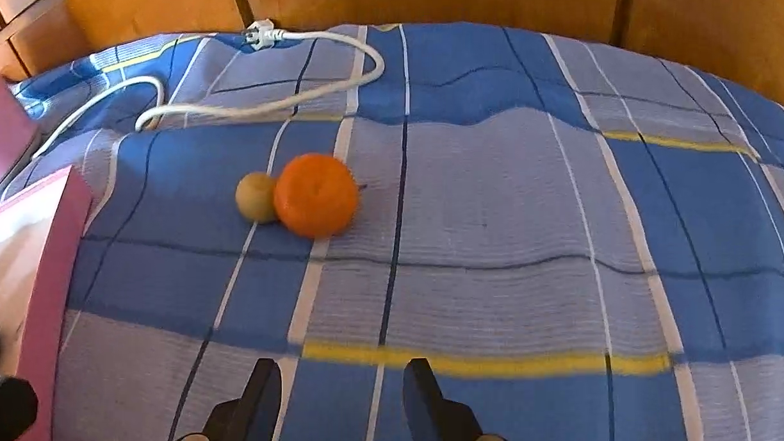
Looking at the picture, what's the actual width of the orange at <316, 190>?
Approx. 0.039 m
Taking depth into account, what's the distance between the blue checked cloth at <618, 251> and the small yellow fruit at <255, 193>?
Approx. 0.183 m
